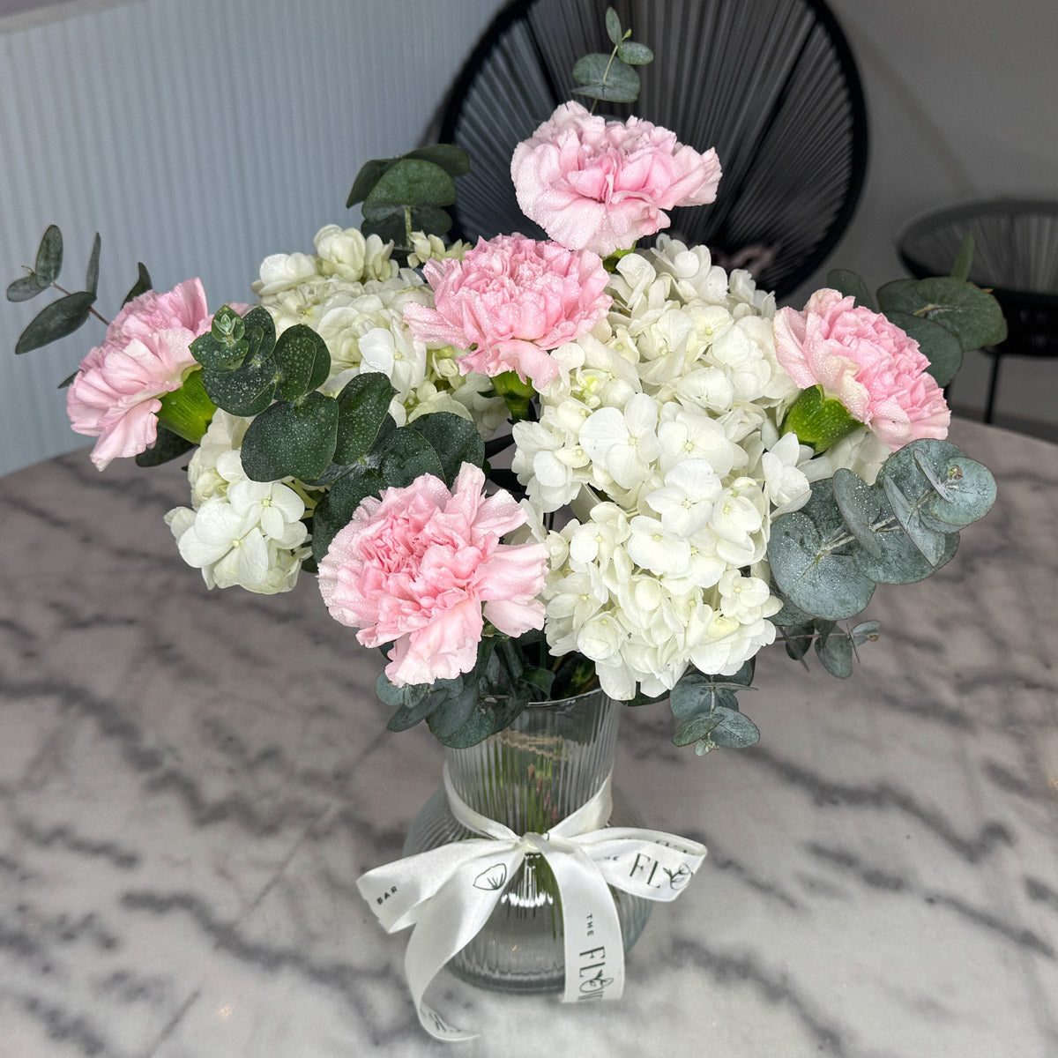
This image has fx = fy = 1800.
Operator: What's the actual width across the clear glass vase @ [529, 803]?
Robot: 97 mm
Operator: How wide is the ribbon tail @ [455, 929], for grasping purposes?
Robot: 24 mm
Operator: I'm wondering whether the hydrangea bloom cluster @ [666, 475] is less wide than 50 mm. Write 1 for yes and 0 for no.
Robot: 0
